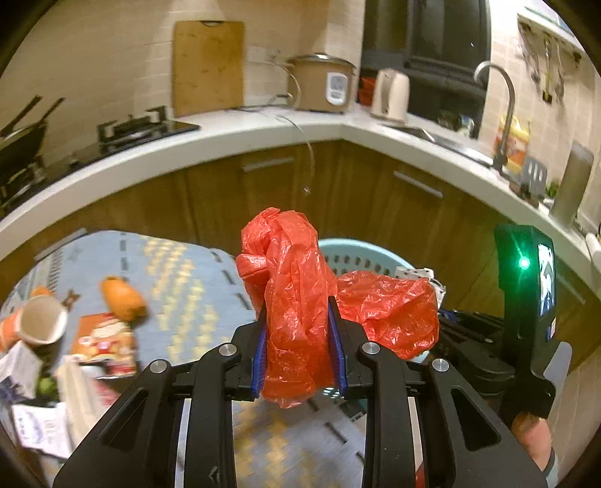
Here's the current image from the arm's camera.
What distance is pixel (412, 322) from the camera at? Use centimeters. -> 11.9 cm.
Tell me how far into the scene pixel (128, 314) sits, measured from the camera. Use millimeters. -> 172 mm.
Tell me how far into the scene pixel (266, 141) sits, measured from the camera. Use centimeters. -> 47.0 cm.
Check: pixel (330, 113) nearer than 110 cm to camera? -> Yes.
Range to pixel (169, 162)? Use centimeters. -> 35.2 cm.
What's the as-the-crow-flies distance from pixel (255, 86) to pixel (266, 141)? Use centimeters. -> 67.8 cm.
